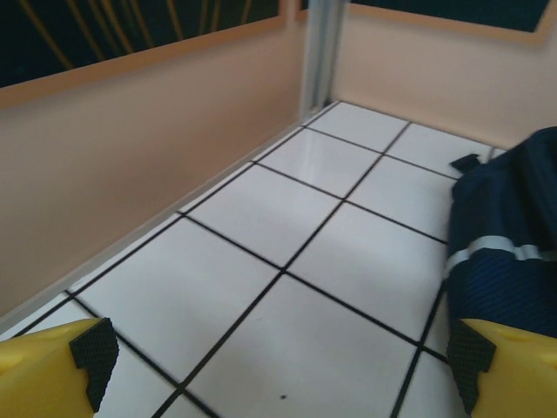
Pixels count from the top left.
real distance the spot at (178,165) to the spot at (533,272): 0.304 meters
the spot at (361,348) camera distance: 0.204 meters
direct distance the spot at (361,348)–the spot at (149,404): 0.121 meters
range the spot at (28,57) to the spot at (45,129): 0.046 meters
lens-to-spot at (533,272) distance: 0.191 meters
